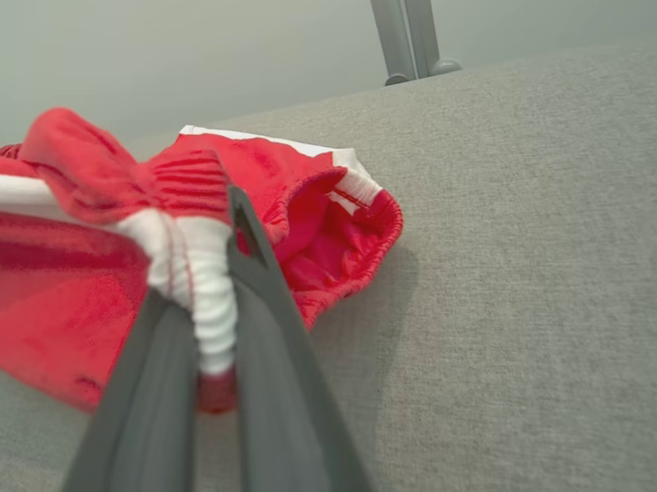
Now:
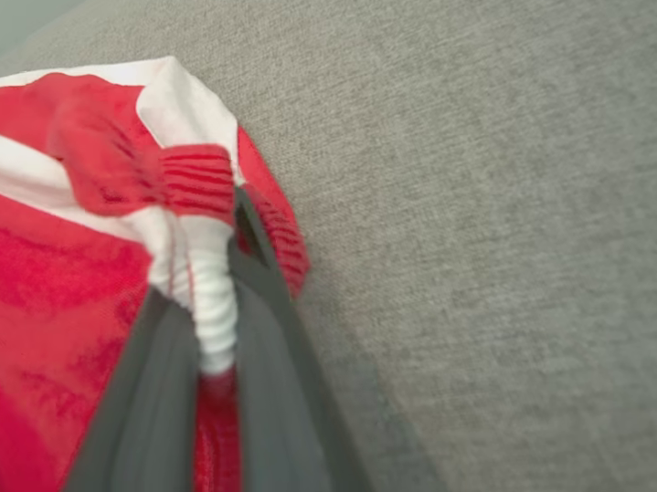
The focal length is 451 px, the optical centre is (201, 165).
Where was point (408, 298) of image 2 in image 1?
[496, 418]
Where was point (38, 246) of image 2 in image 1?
hidden
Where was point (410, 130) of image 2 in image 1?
[516, 315]
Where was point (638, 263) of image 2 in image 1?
[638, 436]
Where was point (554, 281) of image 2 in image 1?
[587, 433]
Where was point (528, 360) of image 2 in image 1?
[562, 471]
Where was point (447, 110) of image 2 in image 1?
[543, 310]
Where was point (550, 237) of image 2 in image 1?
[591, 408]
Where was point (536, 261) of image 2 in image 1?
[579, 419]
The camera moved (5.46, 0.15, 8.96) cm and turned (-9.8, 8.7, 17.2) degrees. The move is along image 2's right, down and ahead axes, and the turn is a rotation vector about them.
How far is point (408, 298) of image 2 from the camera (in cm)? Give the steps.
In image 1: (496, 418)
Lens distortion: too large to triangulate
Depth ≈ 10.0 cm
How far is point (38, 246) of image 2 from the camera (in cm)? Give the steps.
In image 1: hidden, so can't triangulate
Depth ≈ 14.9 cm
